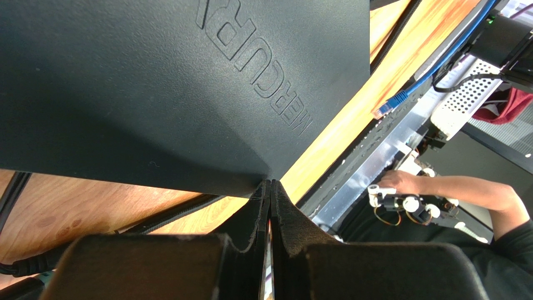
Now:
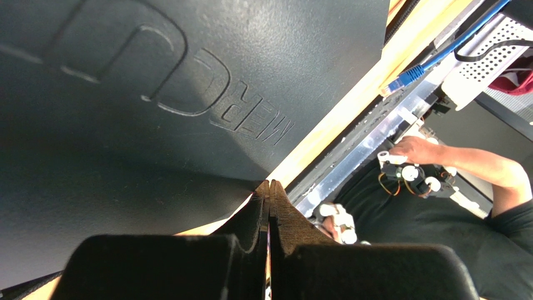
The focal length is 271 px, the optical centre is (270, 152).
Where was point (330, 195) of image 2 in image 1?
[334, 227]
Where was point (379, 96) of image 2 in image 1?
[373, 120]
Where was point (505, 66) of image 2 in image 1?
[484, 98]
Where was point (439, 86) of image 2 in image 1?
[428, 119]
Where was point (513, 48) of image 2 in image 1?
[488, 83]
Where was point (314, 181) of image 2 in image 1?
[319, 203]
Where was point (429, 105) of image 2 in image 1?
[421, 136]
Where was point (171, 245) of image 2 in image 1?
on the gripper
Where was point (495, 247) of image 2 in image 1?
[502, 272]
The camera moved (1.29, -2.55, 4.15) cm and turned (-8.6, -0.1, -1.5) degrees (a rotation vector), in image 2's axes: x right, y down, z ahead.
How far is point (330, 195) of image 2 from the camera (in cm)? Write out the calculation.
Match in image 1: (334, 227)
Lens distortion: small
Without the rotation = (334, 227) rotated by (8.6, 0.1, 1.5) degrees = (331, 186)
Parallax in y = 186 - 195 = -9 px, too small to triangulate
Depth by eye ≈ 89.6 cm
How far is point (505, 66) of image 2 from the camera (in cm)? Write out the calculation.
Match in image 1: (484, 98)
Lens distortion: small
Without the rotation = (484, 98) rotated by (8.6, 0.1, 1.5) degrees = (496, 60)
Parallax in x = 496 - 505 = -9 px, too small to triangulate
Depth by eye ≈ 62.4 cm
